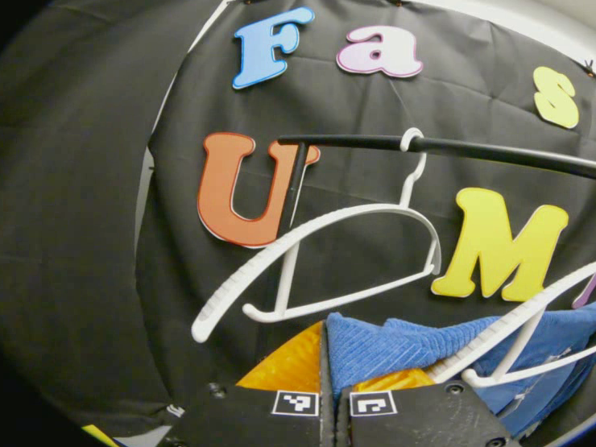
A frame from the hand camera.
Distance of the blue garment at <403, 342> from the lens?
Approximately 0.099 m.
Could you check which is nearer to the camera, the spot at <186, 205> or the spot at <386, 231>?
The spot at <386, 231>.
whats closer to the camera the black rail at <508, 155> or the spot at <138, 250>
The black rail at <508, 155>.
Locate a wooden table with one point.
Can't see any wooden table.
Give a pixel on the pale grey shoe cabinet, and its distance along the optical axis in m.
Not in frame.
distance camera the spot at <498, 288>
Approximately 0.450 m.
